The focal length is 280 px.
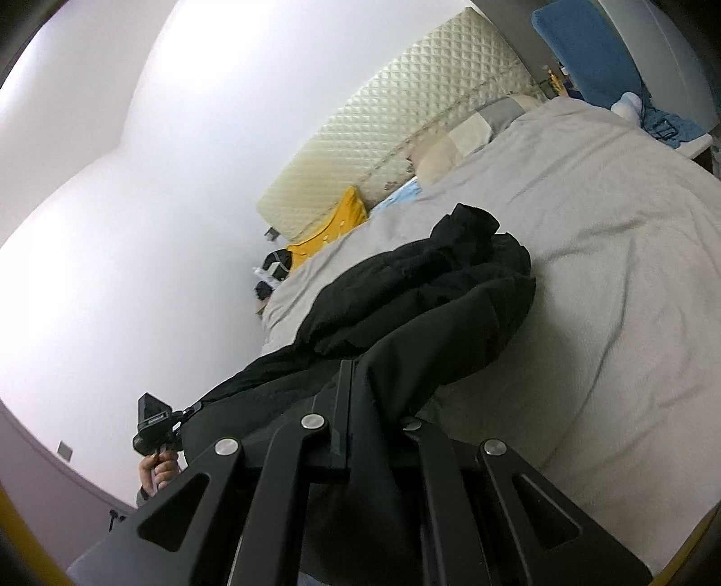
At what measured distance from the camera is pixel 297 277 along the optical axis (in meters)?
1.47

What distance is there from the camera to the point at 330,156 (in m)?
1.36

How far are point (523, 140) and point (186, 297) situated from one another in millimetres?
2008

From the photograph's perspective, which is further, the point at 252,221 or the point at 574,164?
the point at 252,221

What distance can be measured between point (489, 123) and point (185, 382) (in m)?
2.06

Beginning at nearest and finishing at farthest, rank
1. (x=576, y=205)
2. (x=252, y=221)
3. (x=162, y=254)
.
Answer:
(x=576, y=205) < (x=162, y=254) < (x=252, y=221)

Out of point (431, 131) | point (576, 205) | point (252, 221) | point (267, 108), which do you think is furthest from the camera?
point (252, 221)

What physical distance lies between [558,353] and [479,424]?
0.489 ft

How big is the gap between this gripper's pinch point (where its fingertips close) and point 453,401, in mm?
304

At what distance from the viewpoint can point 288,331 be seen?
47.09 inches

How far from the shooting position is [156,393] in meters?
1.25

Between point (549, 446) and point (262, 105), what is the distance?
1.81 m

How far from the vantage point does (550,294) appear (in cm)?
36.9

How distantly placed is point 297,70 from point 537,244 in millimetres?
1438

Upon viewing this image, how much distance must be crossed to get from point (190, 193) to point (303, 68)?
131.3 cm

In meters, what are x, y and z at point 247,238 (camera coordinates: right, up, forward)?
(-0.869, 0.476, 2.025)

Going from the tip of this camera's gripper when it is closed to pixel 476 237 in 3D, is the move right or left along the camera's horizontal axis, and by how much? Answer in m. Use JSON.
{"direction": "right", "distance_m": 0.112}

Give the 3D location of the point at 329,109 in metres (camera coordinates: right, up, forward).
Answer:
(-0.155, 1.008, 1.222)

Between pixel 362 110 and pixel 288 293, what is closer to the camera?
pixel 362 110

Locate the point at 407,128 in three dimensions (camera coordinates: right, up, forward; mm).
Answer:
(240, 831, 1155)

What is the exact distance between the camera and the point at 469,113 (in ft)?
3.32

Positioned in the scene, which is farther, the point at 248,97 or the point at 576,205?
the point at 248,97

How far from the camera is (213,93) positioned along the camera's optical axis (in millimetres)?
1192

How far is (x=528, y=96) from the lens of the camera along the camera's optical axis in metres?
0.72

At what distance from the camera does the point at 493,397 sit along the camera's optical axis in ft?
1.10

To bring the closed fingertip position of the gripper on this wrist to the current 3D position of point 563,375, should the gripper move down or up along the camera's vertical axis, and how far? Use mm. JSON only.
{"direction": "down", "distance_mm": 65}

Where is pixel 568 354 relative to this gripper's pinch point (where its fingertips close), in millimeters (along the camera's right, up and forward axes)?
(287, -39, 166)
